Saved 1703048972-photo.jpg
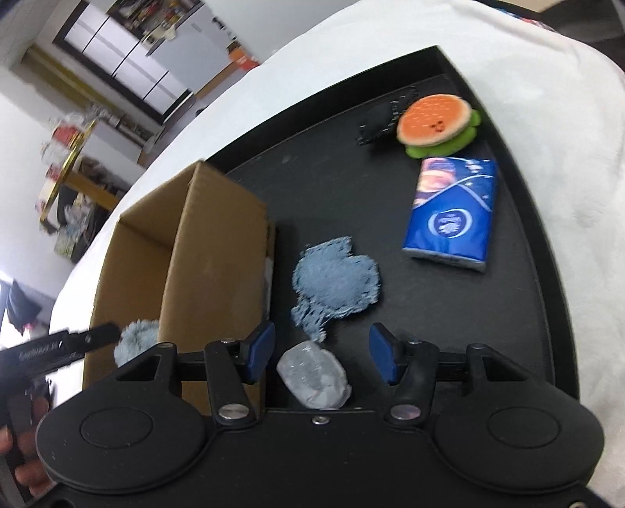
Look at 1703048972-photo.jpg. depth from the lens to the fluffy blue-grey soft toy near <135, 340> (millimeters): 175
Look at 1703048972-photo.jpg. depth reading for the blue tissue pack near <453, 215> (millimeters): 154
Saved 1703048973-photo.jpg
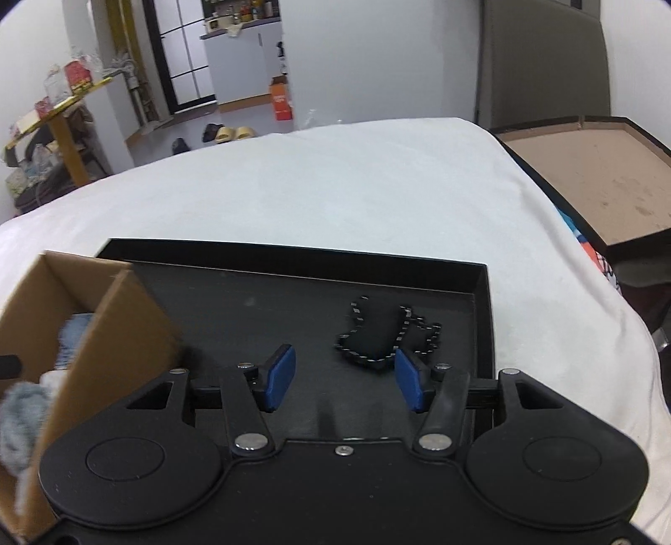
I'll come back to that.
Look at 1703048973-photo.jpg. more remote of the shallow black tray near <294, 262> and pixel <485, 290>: shallow black tray near <294, 262>
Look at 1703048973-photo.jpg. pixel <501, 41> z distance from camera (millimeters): 430
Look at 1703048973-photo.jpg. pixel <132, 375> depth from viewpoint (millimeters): 155
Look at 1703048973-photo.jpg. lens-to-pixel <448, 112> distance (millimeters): 1339
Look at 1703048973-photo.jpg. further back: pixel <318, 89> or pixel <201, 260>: pixel <318, 89>
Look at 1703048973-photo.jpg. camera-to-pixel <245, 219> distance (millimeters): 345
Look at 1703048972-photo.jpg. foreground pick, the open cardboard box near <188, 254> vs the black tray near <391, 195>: open cardboard box
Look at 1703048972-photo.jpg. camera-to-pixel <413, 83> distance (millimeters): 233
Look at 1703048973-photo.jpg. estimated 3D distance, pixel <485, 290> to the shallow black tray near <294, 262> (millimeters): 148
